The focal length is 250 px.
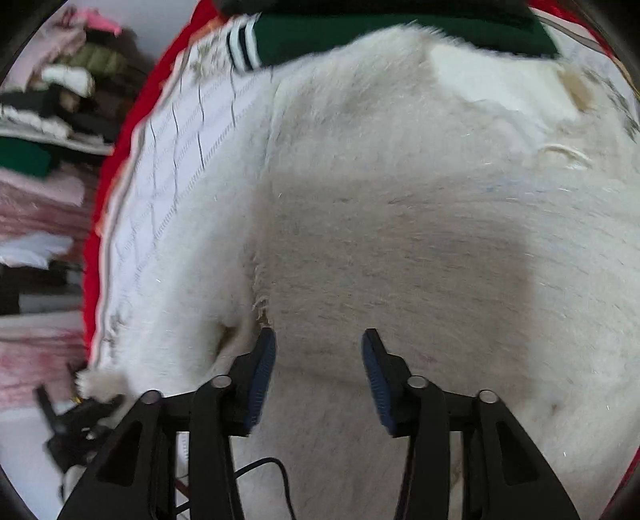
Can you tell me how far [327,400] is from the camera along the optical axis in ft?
0.511

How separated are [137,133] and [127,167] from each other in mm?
65

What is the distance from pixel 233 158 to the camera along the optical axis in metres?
0.198

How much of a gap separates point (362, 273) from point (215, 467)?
13.4 cm

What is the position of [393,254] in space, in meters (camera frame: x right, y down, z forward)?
(0.046, -0.009, 0.149)

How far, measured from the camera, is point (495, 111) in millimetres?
120

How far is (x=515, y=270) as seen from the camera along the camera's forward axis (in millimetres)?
118

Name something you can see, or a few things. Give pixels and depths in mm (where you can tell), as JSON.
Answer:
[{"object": "dark green garment", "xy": [333, 31]}, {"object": "fluffy white sweater", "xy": [400, 208], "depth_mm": 148}]

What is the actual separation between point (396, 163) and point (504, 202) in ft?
0.256

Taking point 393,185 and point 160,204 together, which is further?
point 160,204

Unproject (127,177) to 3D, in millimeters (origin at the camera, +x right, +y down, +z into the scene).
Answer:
(-302, -146, 283)

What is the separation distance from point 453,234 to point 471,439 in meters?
0.119

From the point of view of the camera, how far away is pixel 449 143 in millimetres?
136

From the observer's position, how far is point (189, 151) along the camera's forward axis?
8.86 inches

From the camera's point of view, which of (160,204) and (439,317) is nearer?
(439,317)

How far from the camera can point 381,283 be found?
0.151m

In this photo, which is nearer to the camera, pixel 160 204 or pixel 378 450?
pixel 378 450

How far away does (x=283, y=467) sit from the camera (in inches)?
6.12
